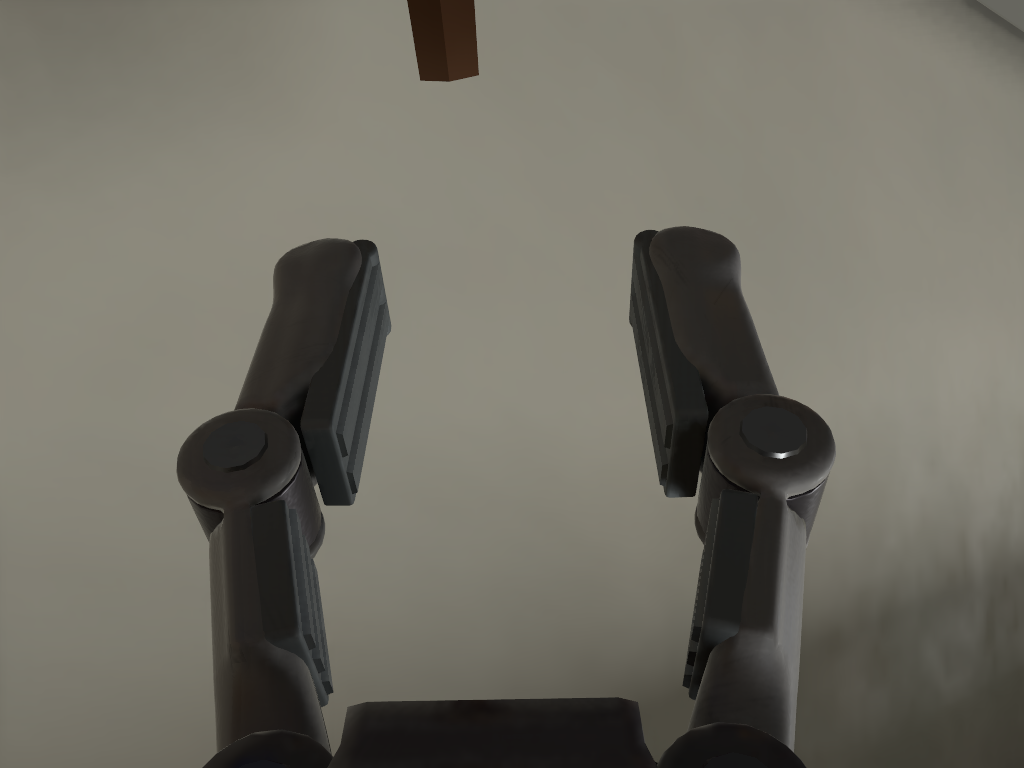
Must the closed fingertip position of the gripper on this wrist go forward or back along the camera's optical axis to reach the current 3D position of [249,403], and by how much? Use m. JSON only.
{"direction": "back", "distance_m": 0.018}

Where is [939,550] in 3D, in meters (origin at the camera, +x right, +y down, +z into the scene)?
(0.223, 0.087, 0.476)

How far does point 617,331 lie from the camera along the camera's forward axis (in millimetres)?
315

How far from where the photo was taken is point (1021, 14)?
0.541m

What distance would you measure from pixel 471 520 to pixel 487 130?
118 mm

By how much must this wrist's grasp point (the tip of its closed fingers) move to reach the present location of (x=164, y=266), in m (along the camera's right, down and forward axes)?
(-0.080, -0.020, 0.091)

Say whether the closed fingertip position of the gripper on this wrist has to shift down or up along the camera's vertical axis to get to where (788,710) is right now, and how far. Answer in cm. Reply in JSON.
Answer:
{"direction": "down", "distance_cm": 3.6}

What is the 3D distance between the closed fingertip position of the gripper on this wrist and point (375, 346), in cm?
1.8

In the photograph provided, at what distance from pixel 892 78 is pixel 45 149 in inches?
16.11

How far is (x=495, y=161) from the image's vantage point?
0.921 ft

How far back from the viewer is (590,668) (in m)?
0.300

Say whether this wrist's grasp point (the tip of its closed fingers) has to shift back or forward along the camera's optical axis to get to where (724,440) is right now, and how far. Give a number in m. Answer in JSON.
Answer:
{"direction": "back", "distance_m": 0.026}

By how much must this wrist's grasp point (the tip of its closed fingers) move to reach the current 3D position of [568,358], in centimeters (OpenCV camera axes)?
(1.9, -0.1, 17.9)

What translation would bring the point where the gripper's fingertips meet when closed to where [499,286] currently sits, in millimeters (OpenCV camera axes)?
(-3, -22, 160)

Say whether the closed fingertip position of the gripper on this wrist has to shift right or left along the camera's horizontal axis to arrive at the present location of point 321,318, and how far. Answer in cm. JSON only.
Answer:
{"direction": "left", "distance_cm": 2.2}

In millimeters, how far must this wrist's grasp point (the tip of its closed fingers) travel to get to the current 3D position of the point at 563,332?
179

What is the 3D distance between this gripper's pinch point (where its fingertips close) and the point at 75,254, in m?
0.124

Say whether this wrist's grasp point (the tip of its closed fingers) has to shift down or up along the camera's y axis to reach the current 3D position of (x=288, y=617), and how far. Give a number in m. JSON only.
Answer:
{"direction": "down", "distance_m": 0.029}

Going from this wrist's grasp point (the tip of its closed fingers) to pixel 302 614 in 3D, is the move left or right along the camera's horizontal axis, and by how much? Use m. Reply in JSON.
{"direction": "left", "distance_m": 0.019}

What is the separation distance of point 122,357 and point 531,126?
0.489ft
